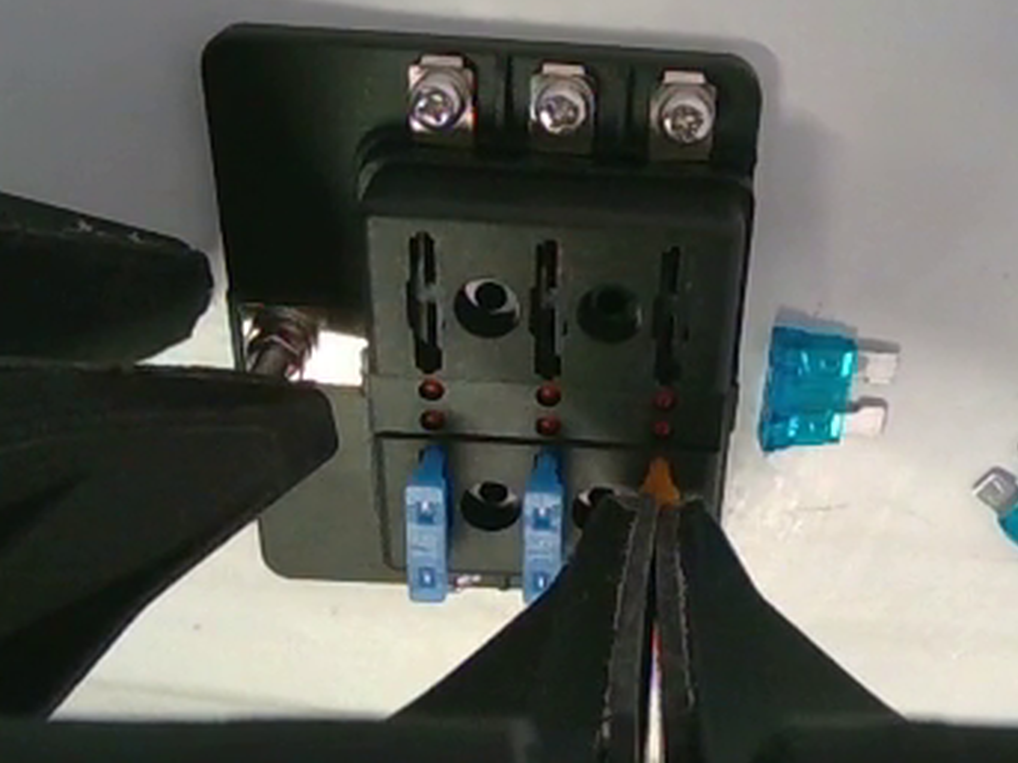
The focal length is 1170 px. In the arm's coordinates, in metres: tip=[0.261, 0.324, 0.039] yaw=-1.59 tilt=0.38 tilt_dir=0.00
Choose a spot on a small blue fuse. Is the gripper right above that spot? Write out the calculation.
Small blue fuse: pixel (808, 405)
Spot straight below the gripper: (634, 491)
Error right in the image: about 0.024 m
Error up in the image: about 0.002 m
Image right, in the arm's axes = (cos(yaw), sin(yaw)) = (cos(-1.59), sin(-1.59)) = (-0.019, -1.000)
Image up, in the arm's axes = (-sin(yaw), cos(yaw)) = (1.000, -0.019)
Move = error right * image right + error up * image up = 0.024 * (-0.019, -1.000) + 0.002 * (1.000, -0.019) = (0.002, -0.024) m
New position = tip + move = (0.261, 0.324) + (0.002, -0.024) = (0.263, 0.300) m
Distance to move = sqrt(0.002^2 + (-0.024)^2) = 0.024 m
Lined up (within 0.02 m)? 0.024 >= 0.02, so no
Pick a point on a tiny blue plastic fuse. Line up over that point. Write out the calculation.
Tiny blue plastic fuse: pixel (425, 491)
Spot straight below the gripper: (634, 491)
Error right in the image: about -0.026 m
Error up in the image: about 0.004 m
Image right, in the arm's axes = (cos(yaw), sin(yaw)) = (cos(-1.59), sin(-1.59)) = (-0.019, -1.000)
Image up, in the arm's axes = (-sin(yaw), cos(yaw)) = (1.000, -0.019)
Move = error right * image right + error up * image up = -0.026 * (-0.019, -1.000) + 0.004 * (1.000, -0.019) = (0.004, 0.026) m
New position = tip + move = (0.261, 0.324) + (0.004, 0.026) = (0.265, 0.350) m
Distance to move = sqrt(0.004^2 + 0.026^2) = 0.026 m
Lined up before the move (within 0.02 m)? 0.026 >= 0.02, so no
